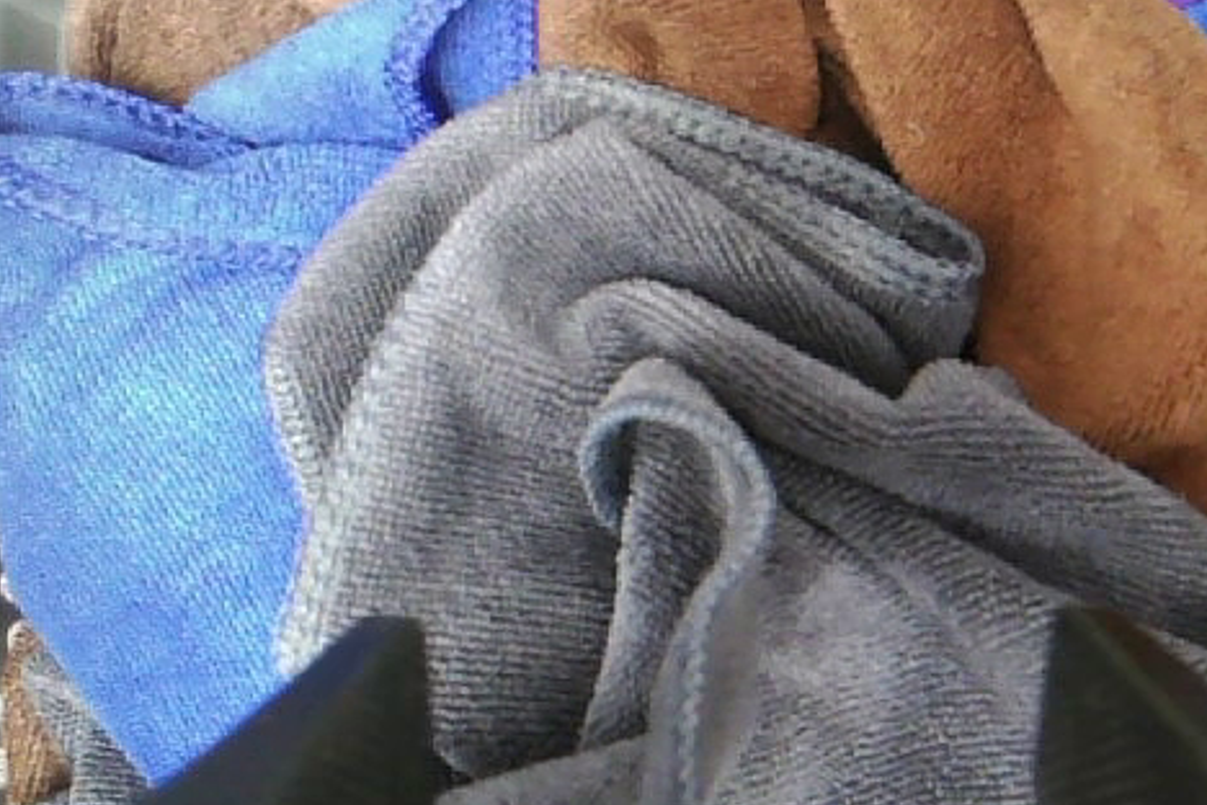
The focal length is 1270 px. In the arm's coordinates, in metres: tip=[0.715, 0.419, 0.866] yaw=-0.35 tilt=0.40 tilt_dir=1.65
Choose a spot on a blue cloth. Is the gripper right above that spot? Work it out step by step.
Blue cloth: pixel (119, 272)
Where the gripper would land: (729, 704)
Offset right in the picture ≈ -0.101 m
Offset up in the picture ≈ 0.044 m
Picture right, in the arm's axes = (cos(yaw), sin(yaw)) = (cos(-0.35), sin(-0.35)) = (0.939, -0.343)
Picture up, in the arm's axes = (-sin(yaw), cos(yaw)) = (0.343, 0.939)
Move = offset right * picture right + offset up * picture up = -0.101 * (0.939, -0.343) + 0.044 * (0.343, 0.939) = (-0.080, 0.076) m
Target = tip + move = (0.715, 0.419) + (-0.080, 0.076) = (0.635, 0.495) m
Distance to move = sqrt((-0.080)^2 + 0.076^2) = 0.110 m
Lined up (within 0.02 m)? 0.110 >= 0.02, so no
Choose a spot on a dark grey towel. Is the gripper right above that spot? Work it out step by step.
Dark grey towel: pixel (744, 579)
Where the gripper would land: (729, 704)
Offset right in the picture ≈ 0.001 m
Offset up in the picture ≈ 0.011 m
Picture right, in the arm's axes = (cos(yaw), sin(yaw)) = (cos(-0.35), sin(-0.35)) = (0.939, -0.343)
Picture up, in the arm's axes = (-sin(yaw), cos(yaw)) = (0.343, 0.939)
Move = offset right * picture right + offset up * picture up = 0.001 * (0.939, -0.343) + 0.011 * (0.343, 0.939) = (0.005, 0.010) m
Target = tip + move = (0.715, 0.419) + (0.005, 0.010) = (0.720, 0.429) m
Distance to move = sqrt(0.005^2 + 0.010^2) = 0.011 m
Lined up (within 0.02 m)? 0.011 < 0.02, so yes
